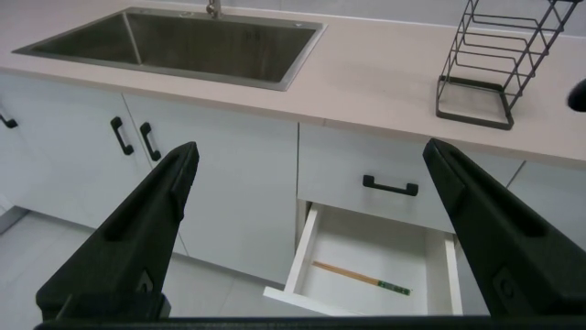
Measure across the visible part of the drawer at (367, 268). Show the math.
Real size ~ 32.7 cm
Endpoints: (296, 253), (458, 289)
Apparent size = sqrt((458 - 296)**2 + (289 - 253)**2) = 166 px
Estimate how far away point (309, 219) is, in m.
0.70
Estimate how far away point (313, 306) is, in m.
0.53
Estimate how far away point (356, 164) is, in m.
0.58
